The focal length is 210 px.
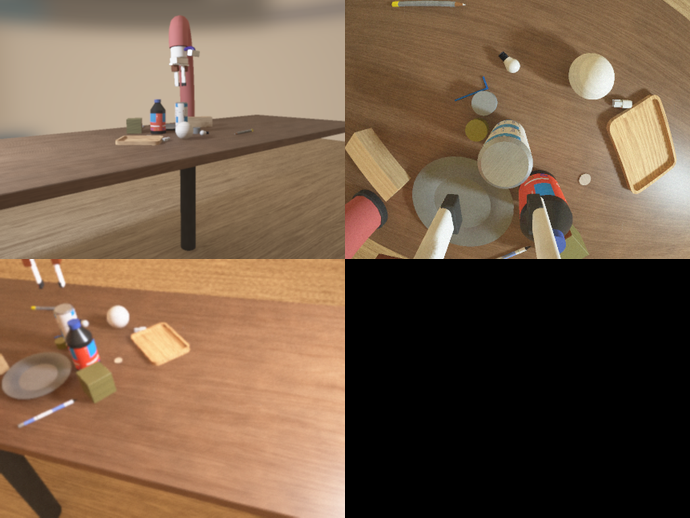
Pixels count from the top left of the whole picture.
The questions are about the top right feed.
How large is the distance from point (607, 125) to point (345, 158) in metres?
0.513

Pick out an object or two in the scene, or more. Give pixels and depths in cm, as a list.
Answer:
- ball (591, 76): 24.5 cm
- bottle (552, 204): 22.8 cm
- plate (474, 196): 33.4 cm
- can (506, 155): 18.8 cm
- cylinder (477, 129): 29.8 cm
- bulb (509, 62): 28.4 cm

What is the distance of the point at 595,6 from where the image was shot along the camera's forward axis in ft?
0.944

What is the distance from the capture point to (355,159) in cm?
27.4

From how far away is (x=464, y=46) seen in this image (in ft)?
0.974

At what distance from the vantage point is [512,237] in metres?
0.355

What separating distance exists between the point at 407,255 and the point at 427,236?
1.393 ft

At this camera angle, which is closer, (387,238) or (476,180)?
(476,180)

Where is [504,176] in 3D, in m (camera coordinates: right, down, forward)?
(-0.012, 0.045, 0.192)

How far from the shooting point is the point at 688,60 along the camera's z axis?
0.991ft

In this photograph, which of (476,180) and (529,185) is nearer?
(529,185)

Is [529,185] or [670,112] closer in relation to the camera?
[529,185]

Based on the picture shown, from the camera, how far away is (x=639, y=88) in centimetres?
31.2

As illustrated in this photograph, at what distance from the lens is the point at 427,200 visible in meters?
0.330

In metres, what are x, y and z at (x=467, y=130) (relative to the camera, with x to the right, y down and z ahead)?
(-0.073, 0.001, 0.298)

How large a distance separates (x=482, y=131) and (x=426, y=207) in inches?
7.12

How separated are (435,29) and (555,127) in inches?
9.85

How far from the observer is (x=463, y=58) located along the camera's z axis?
0.300m
